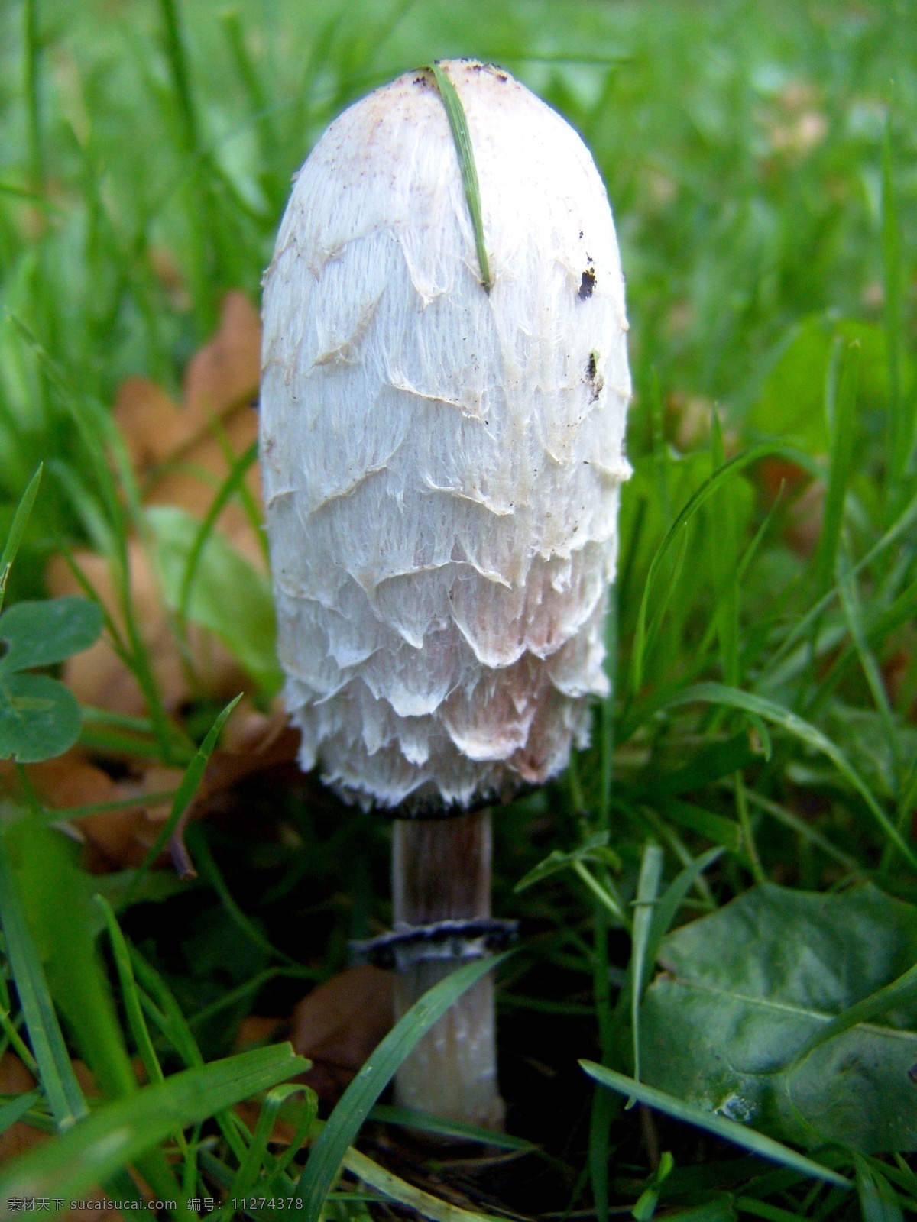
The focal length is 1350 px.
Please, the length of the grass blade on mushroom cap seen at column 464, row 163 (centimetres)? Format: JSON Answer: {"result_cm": 2.7}
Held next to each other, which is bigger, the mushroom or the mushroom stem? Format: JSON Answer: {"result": "mushroom"}
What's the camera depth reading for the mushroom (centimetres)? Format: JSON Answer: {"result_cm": 15.8}
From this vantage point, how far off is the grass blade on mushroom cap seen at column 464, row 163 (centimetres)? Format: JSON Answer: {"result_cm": 15.2}
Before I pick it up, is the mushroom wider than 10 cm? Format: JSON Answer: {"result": false}
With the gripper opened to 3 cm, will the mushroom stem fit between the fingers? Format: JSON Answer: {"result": true}
